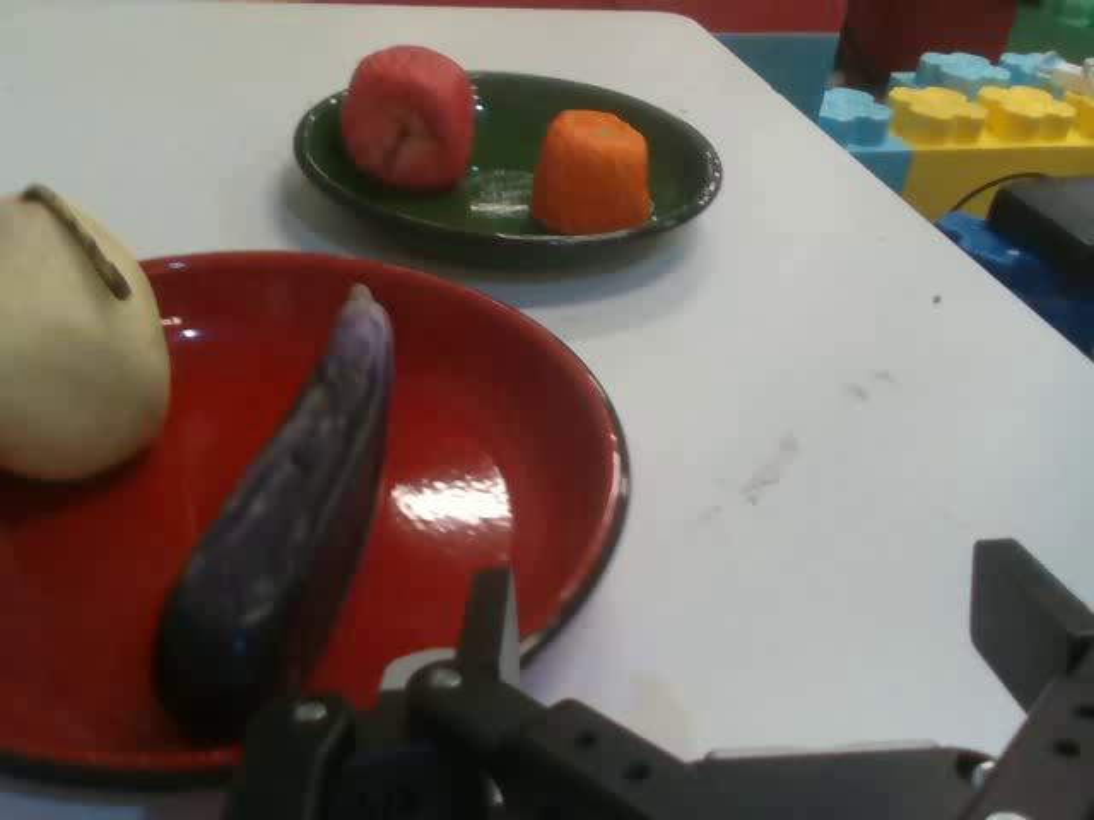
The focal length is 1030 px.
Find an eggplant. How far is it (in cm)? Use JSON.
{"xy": [260, 590], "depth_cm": 26.5}
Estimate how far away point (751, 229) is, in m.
0.56
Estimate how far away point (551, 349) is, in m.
0.38
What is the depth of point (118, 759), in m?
0.23
